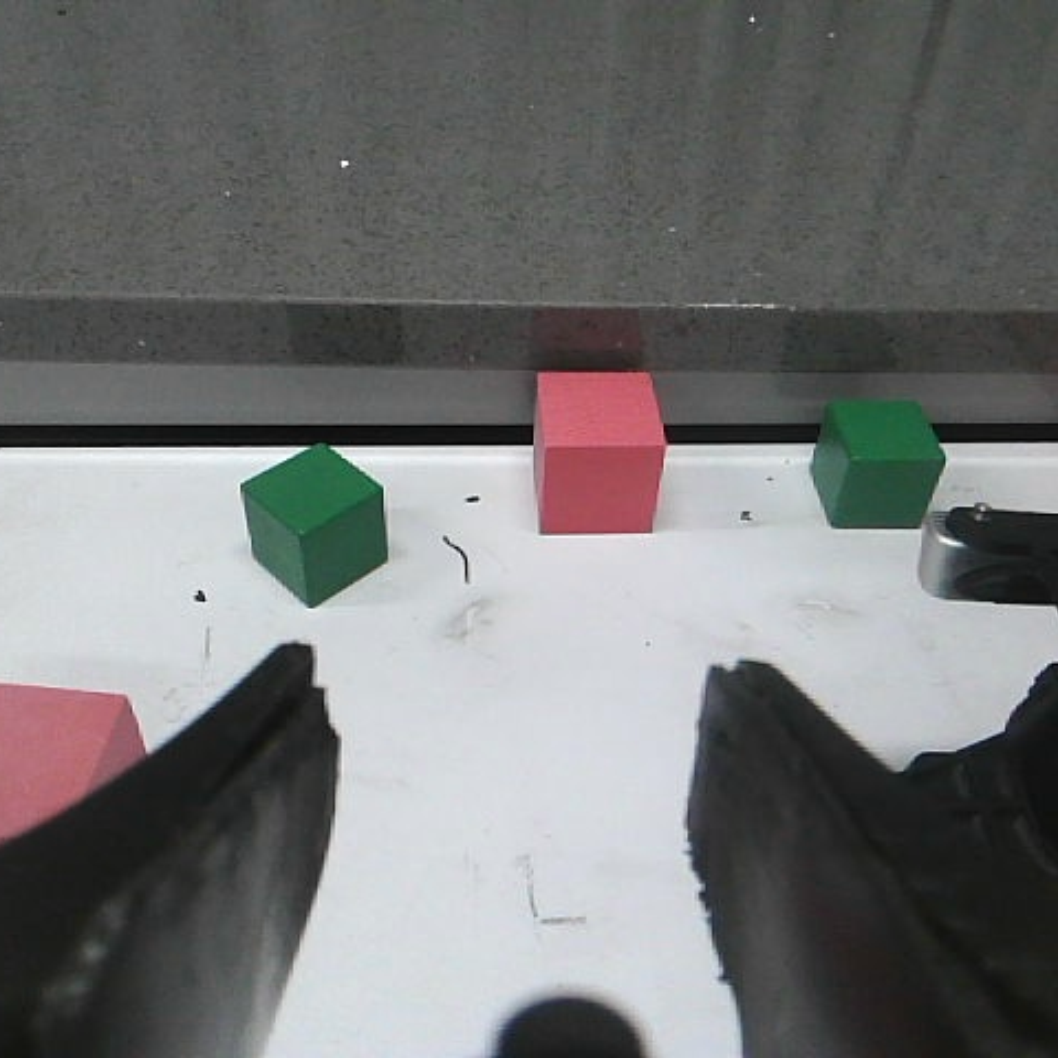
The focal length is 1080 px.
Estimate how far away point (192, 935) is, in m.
0.08
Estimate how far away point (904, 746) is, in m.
0.47
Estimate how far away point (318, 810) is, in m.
0.11
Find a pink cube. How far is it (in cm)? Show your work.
Location: (600, 435)
Edges: (599, 373), (599, 532)
Span in pixels = 532 - 373 = 159 px
Real span ~ 8.1 cm
Distance = focal length * real span / span in pixels = 1080 * 8.1 / 159 = 55.0 cm
